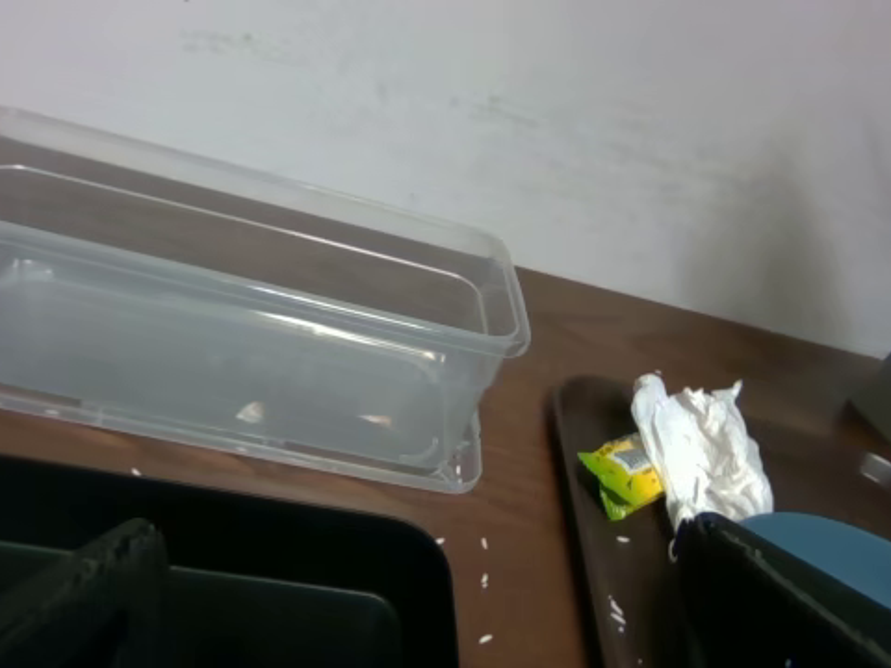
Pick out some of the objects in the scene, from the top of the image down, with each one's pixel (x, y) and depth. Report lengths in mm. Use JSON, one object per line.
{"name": "crumpled white tissue", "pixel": [704, 455], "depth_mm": 357}
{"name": "yellow green snack wrapper", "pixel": [624, 472], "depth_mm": 345}

